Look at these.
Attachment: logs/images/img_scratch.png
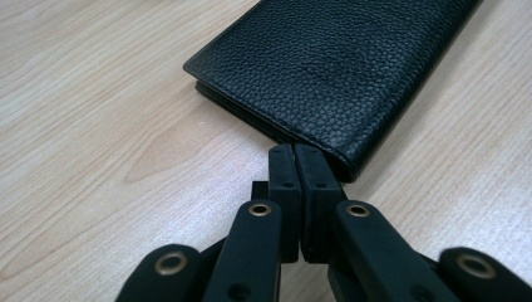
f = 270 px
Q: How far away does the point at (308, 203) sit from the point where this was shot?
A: 7.4 cm
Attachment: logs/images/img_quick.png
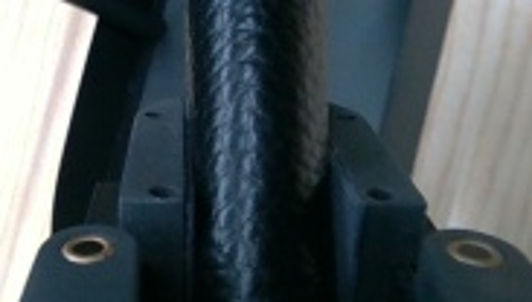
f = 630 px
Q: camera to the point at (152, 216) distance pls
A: 7.9 cm
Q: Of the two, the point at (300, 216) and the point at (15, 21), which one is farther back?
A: the point at (15, 21)
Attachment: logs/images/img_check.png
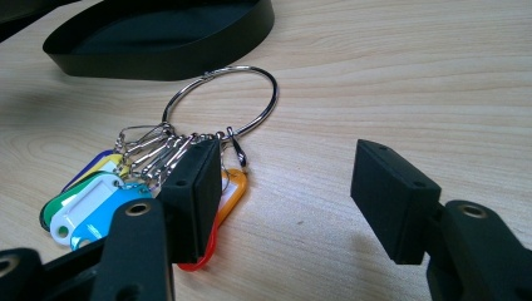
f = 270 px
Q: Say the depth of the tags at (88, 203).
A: 15.2 cm
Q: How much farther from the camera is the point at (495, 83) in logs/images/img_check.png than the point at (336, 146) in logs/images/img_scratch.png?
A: 6.3 cm
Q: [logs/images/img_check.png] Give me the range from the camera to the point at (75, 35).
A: 37.1 cm
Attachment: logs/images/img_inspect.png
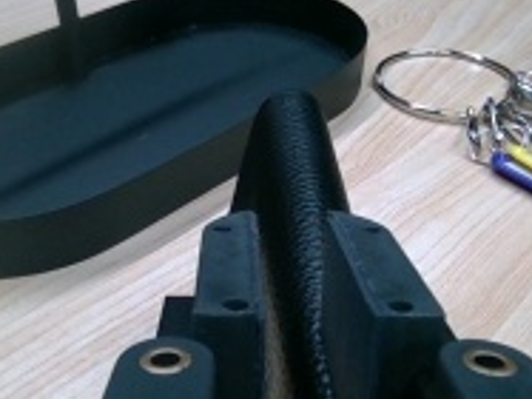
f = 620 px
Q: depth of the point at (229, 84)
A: 37.8 cm
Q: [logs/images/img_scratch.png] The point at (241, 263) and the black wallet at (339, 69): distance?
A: 8.0 cm
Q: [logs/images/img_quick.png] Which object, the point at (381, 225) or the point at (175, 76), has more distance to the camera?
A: the point at (175, 76)
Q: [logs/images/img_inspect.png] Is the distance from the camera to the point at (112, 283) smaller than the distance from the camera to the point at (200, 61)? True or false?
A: true
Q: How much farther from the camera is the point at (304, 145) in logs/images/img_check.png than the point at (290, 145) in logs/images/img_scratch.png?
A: 5.9 cm
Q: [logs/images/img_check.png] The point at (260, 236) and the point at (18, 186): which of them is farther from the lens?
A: the point at (18, 186)
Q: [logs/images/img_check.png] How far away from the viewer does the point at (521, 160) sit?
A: 12.2 cm
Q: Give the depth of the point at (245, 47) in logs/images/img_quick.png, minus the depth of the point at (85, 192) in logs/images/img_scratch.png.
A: -3.4 cm
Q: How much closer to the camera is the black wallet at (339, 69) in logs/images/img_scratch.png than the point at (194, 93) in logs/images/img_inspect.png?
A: 26.8 cm
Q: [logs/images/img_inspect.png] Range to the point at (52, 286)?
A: 24.5 cm
